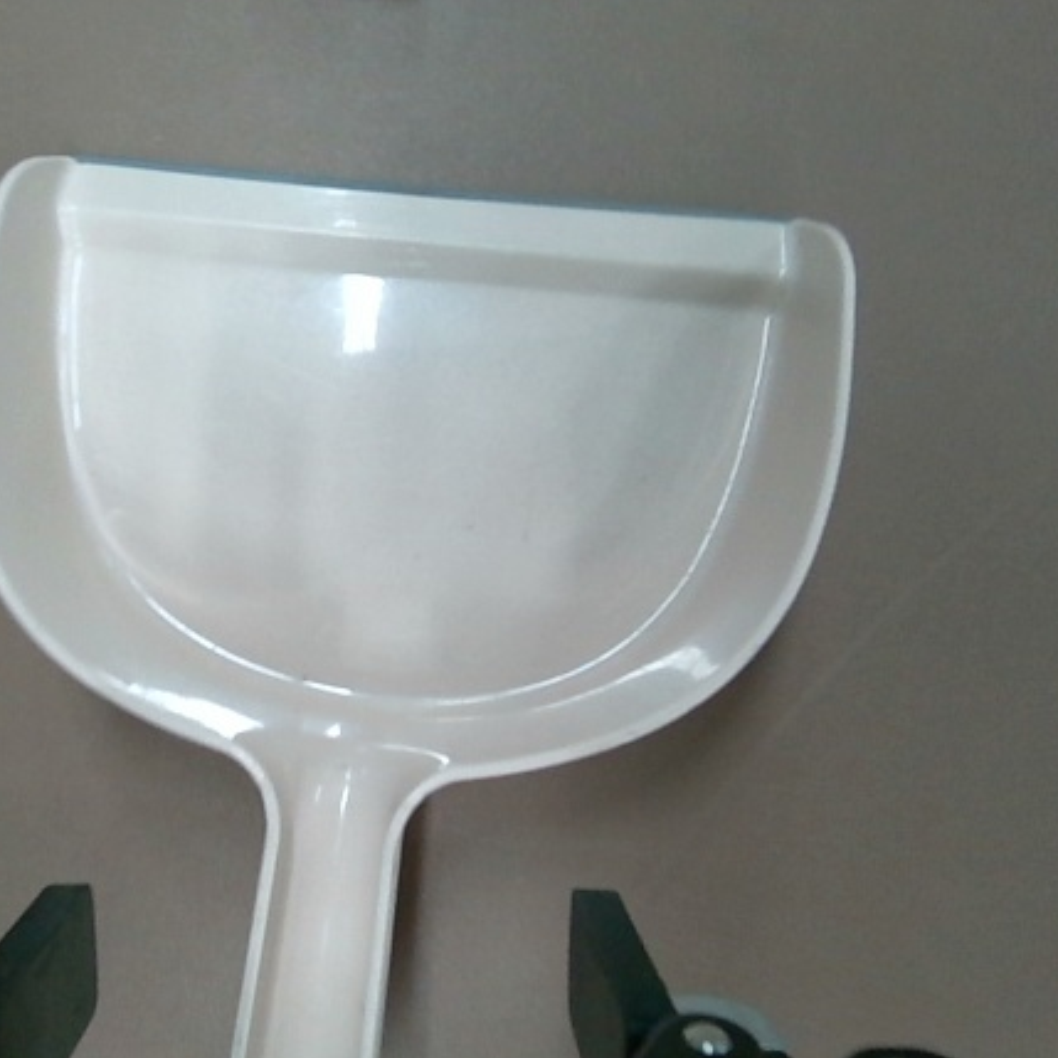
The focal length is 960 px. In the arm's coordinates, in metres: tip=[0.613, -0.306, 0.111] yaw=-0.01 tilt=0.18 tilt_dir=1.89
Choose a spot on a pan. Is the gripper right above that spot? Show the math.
Pan: pixel (410, 462)
Spot straight below the gripper: (361, 884)
Error right in the image ≈ 0.012 m
Error up in the image ≈ 0.109 m
Image right, in the arm's axes = (cos(yaw), sin(yaw)) = (cos(-0.01), sin(-0.01)) = (1.000, -0.010)
Image up, in the arm's axes = (-sin(yaw), cos(yaw)) = (0.010, 1.000)
Move = error right · image right + error up · image up = 0.012 · (1.000, -0.010) + 0.109 · (0.010, 1.000) = (0.013, 0.109) m
Target = tip + move = (0.613, -0.306) + (0.013, 0.109) = (0.626, -0.197) m
Distance to move = √(0.013² + 0.109²) = 0.110 m
Lined up (within 0.02 m)? 0.110 ≥ 0.02, so no
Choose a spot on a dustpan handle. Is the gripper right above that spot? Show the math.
Dustpan handle: pixel (329, 943)
Spot straight below the gripper: (361, 884)
Error right in the image ≈ -0.008 m
Error up in the image ≈ -0.012 m
Image right, in the arm's axes = (cos(yaw), sin(yaw)) = (cos(-0.01), sin(-0.01)) = (1.000, -0.010)
Image up, in the arm's axes = (-sin(yaw), cos(yaw)) = (0.010, 1.000)
Move = error right · image right + error up · image up = -0.008 · (1.000, -0.010) + (-0.012) · (0.010, 1.000) = (-0.008, -0.012) m
Target = tip + move = (0.613, -0.306) + (-0.008, -0.012) = (0.605, -0.318) m
Distance to move = √((-0.008)² + (-0.012)²) = 0.014 m
Lined up (within 0.02 m)? 0.014 < 0.02, so yes
